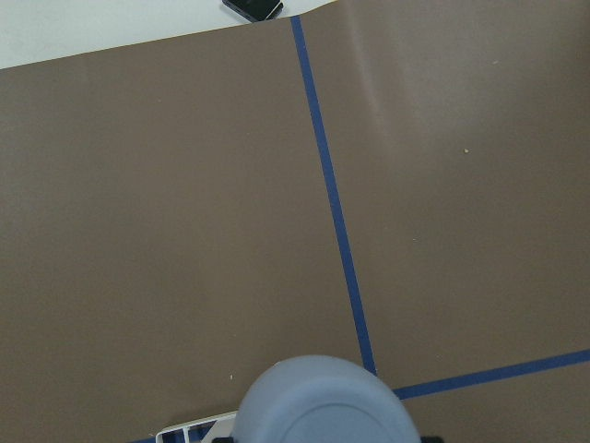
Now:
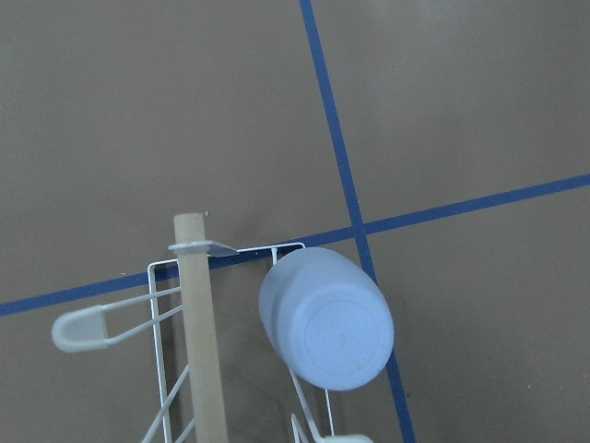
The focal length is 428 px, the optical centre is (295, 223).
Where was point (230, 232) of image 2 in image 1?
hidden
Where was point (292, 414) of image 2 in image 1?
out of view
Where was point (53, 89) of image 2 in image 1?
[93, 255]
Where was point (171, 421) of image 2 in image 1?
out of view
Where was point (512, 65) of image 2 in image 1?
[523, 235]
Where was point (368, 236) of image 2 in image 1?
hidden
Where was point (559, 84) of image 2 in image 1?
[570, 254]
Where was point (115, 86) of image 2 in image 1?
[150, 252]
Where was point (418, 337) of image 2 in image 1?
out of view
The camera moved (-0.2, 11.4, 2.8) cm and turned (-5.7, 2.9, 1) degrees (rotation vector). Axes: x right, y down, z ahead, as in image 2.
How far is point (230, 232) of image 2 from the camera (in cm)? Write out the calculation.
Match in image 1: hidden, so can't triangulate
Estimated depth ≈ 37.7 cm
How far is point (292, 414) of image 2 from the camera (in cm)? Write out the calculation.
Match in image 1: out of view, so can't triangulate
Estimated depth ≈ 36.2 cm
